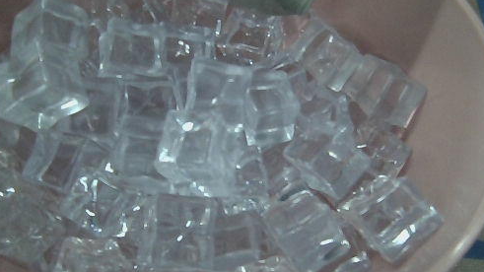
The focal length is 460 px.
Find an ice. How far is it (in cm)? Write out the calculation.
Pixel: (390, 212)
Edge pixels: (364, 238), (418, 192)
Apparent size = √((418 − 364)² + (238 − 192)²) = 71 px
Real size ≈ 2.7 cm
Distance from the camera = focal length × real size ÷ apparent size = 460 × 2.7 ÷ 71 = 17.5 cm
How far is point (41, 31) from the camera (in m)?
0.166
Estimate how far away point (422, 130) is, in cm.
19.4
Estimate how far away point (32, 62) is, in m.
0.162
